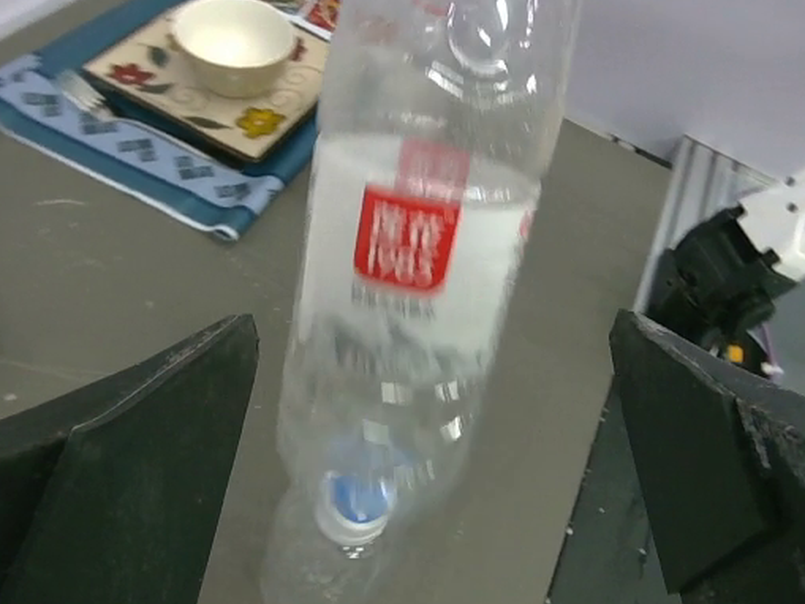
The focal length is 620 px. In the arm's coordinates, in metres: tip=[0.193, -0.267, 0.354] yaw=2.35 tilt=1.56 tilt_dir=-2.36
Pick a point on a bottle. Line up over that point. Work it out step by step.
Bottle: at (445, 75)
Spot straight below the gripper: (422, 351)
Error right in the image ≈ -0.006 m (measured parallel to the ground, though from here the point appears right of the landing spot)
Error up in the image ≈ 0.040 m
Image right, in the arm's axes = (cos(yaw), sin(yaw)) = (cos(2.35), sin(2.35)) = (-0.703, 0.711)
Image up, in the arm's axes = (-sin(yaw), cos(yaw)) = (-0.711, -0.703)
Move = error right * image right + error up * image up = -0.006 * (-0.703, 0.711) + 0.040 * (-0.711, -0.703) = (-0.024, -0.032) m
Target = tip + move = (0.193, -0.267) + (-0.024, -0.032) = (0.169, -0.299) m
Length of the move = sqrt((-0.024)^2 + (-0.032)^2) = 0.040 m
Lined up before the move (within 0.02 m)? 0.040 >= 0.02, so no
